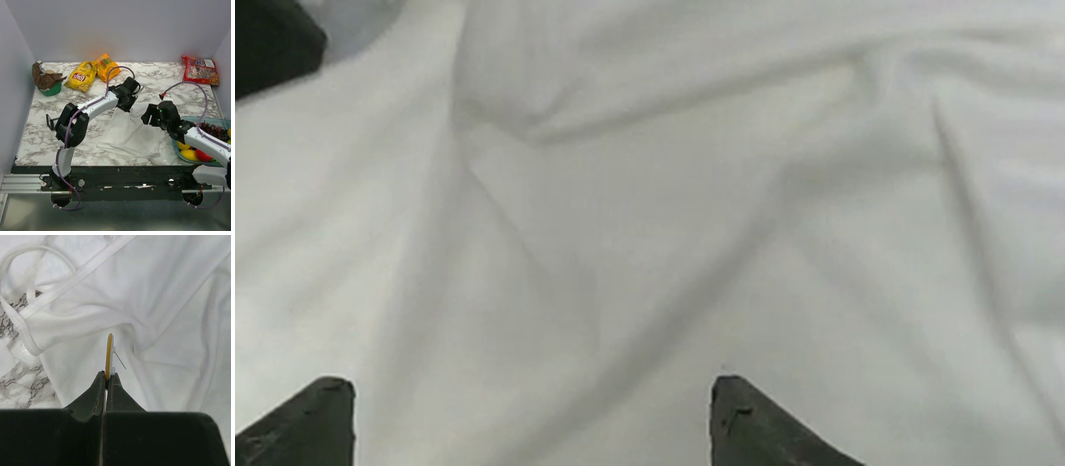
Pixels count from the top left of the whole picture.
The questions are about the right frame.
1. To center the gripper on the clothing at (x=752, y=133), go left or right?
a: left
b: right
b
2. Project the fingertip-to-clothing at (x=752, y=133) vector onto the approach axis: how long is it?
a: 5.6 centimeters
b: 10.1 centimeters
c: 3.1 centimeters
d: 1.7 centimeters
b
